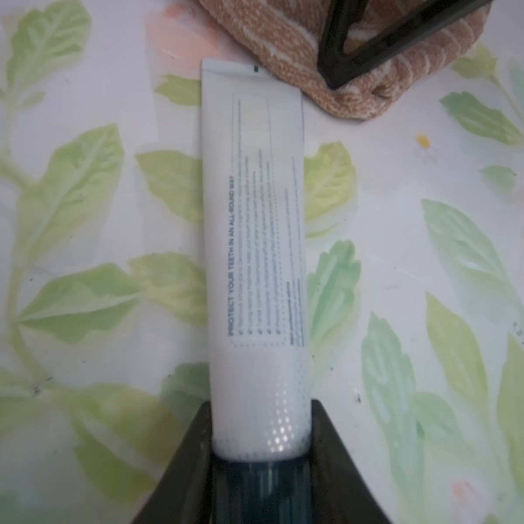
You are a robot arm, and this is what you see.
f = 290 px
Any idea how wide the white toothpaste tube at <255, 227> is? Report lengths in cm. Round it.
4 cm

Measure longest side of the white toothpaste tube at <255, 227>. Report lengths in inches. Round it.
6 in

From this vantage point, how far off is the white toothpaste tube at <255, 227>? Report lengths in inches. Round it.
4 in

